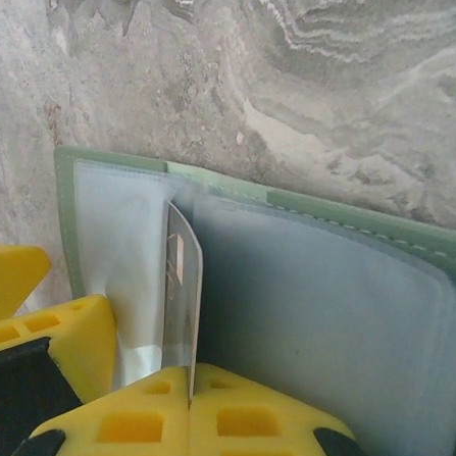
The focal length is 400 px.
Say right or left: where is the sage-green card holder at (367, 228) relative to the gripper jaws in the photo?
right
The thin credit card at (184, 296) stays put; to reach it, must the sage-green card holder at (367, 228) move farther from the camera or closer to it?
farther
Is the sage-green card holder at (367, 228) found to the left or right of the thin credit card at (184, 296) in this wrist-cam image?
right
